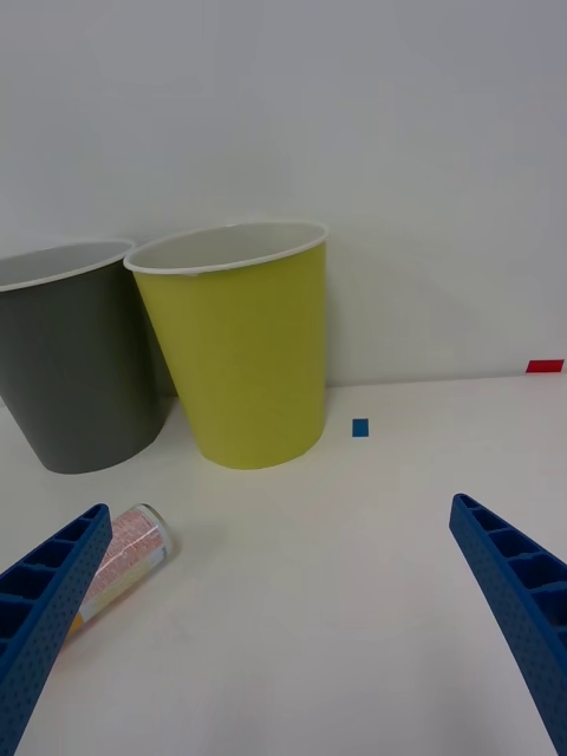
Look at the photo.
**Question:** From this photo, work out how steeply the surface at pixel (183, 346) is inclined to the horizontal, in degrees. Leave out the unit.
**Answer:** 82

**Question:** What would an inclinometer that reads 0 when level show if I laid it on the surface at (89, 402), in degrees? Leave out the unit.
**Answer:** 85

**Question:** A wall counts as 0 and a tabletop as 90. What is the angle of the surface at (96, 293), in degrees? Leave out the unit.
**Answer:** 9

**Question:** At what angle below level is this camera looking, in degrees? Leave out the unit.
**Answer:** 27

